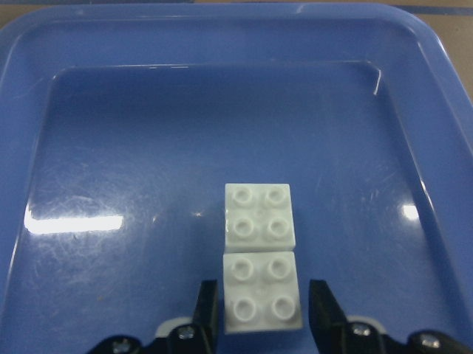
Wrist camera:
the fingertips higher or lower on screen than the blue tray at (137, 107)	lower
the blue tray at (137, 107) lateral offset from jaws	0.07 meters to the left
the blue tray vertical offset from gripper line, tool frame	0.10 meters up
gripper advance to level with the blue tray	0.06 meters
